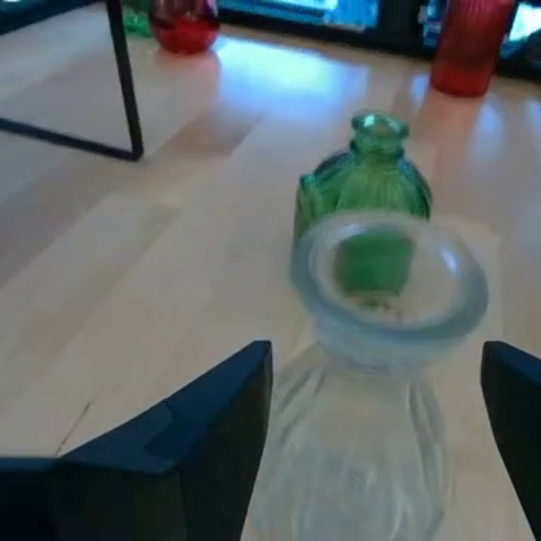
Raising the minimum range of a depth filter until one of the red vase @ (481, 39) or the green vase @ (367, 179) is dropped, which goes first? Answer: the green vase
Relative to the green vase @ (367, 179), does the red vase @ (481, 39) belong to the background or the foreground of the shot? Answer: the background
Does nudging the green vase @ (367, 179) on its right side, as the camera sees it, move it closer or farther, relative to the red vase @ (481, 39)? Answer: farther
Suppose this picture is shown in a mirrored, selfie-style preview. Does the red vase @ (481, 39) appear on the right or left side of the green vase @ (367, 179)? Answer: left
